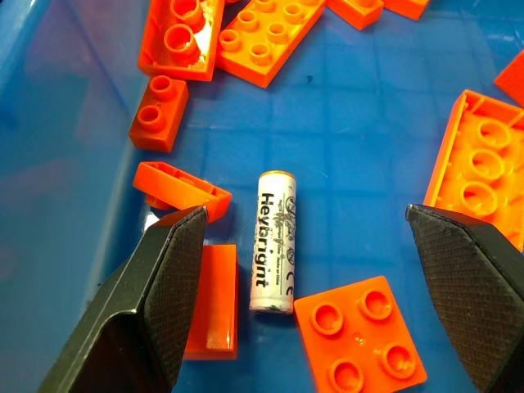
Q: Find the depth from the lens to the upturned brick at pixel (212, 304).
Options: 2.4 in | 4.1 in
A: 4.1 in
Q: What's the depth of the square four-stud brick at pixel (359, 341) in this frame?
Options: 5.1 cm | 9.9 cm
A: 9.9 cm
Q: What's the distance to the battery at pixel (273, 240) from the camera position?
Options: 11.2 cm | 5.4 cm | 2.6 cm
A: 11.2 cm
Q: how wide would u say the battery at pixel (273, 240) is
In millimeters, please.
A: 14 mm
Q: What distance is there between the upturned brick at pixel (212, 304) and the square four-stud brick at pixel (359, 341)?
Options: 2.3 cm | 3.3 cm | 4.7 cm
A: 4.7 cm
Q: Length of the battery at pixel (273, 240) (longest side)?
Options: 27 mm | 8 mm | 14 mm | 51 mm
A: 51 mm
